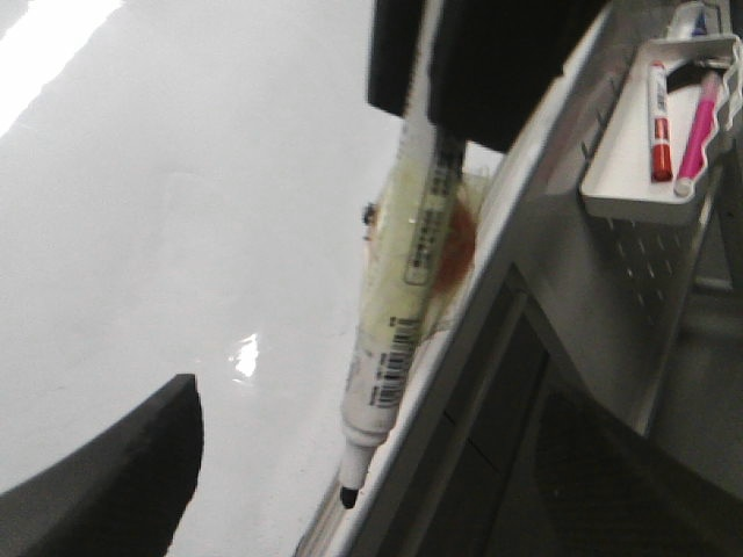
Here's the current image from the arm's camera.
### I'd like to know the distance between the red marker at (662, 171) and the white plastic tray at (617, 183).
That's roughly 3.5 cm.

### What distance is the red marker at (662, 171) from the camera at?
I'd say 47.6 cm.

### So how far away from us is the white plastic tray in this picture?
Somewhere near 48.8 cm.

